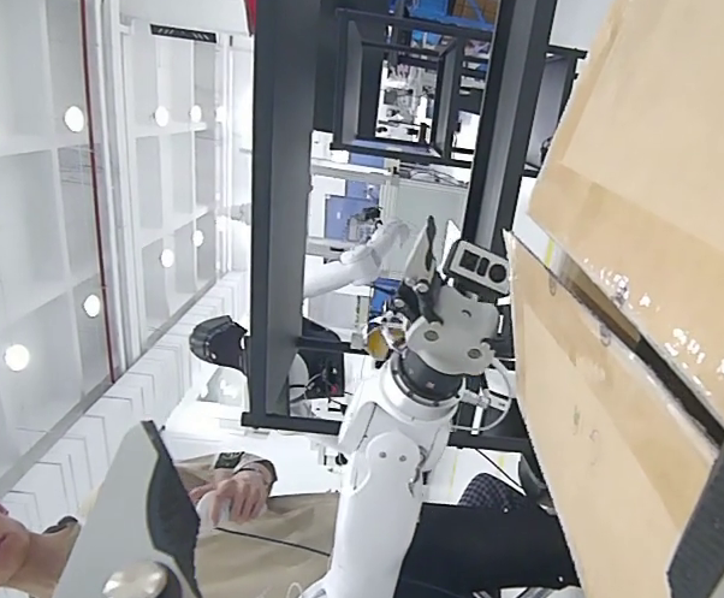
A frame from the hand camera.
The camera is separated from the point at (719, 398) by 4.5 inches.
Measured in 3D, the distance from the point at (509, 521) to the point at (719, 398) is 36.1 inches.
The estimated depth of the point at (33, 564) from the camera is 42.5 inches.
